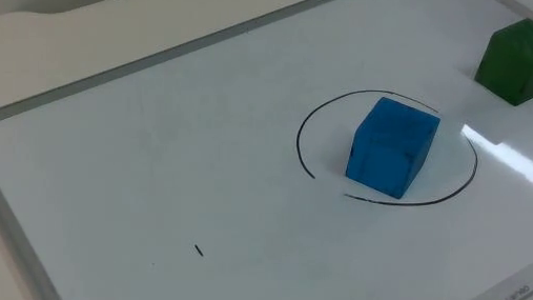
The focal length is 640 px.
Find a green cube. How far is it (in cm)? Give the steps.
Position in the image: (508, 62)
Edge pixels: (504, 27), (504, 99)
Apparent size = 99 - 27 = 72 px
Physical size ~ 6.2 cm
Distance from the camera = focal length * physical size / apparent size = 640 * 6.2 / 72 = 55.1 cm
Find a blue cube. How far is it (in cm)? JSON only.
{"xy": [392, 146], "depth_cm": 48.5}
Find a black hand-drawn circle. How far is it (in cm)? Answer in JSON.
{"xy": [303, 146], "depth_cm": 55.7}
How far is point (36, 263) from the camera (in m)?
0.481
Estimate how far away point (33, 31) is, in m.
0.682
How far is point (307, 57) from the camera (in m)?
0.639
